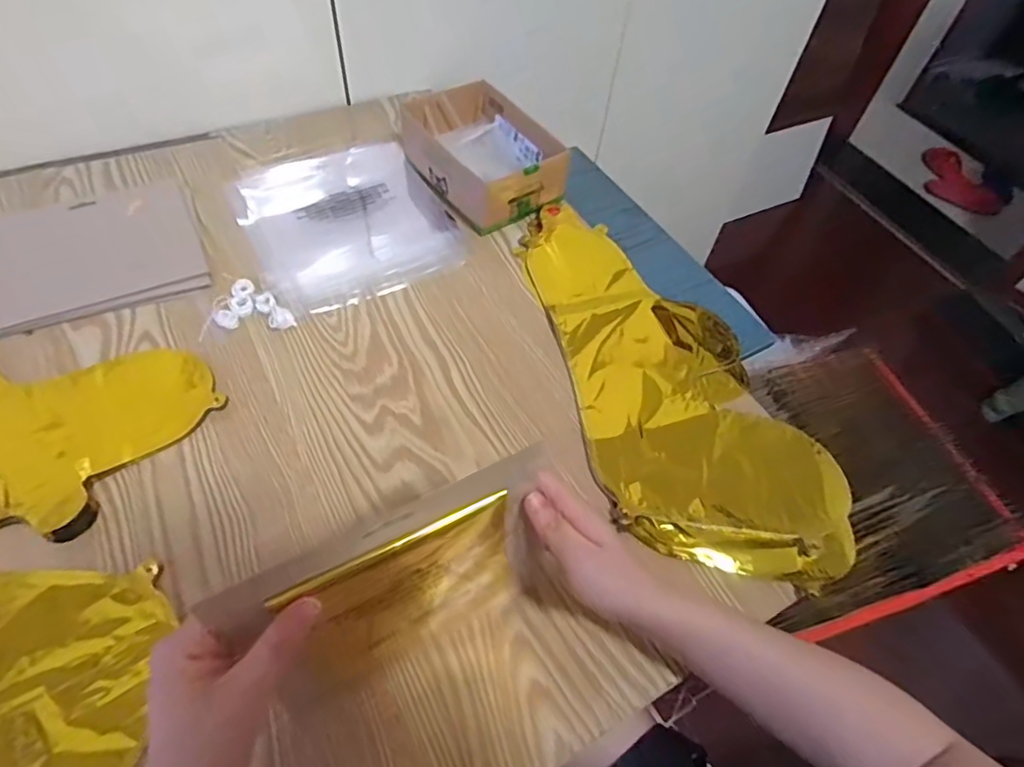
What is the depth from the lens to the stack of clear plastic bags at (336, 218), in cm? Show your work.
Edges: (263, 277), (454, 221)
True size across the view ≈ 23.0 cm
Size in the image = √((454 − 263)² + (277 − 221)²) = 199 px
Focal length ≈ 580 px
Distance = focal length × true size / size in the image = 580 × 23.0 / 199 = 67.0 cm
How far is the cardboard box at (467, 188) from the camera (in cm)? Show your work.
Edges: (415, 96), (537, 210)
True size across the view ≈ 19.9 cm
Size in the image = √((537 − 415)² + (210 − 96)²) = 167 px
Distance = focal length × true size / size in the image = 580 × 19.9 / 167 = 69.1 cm
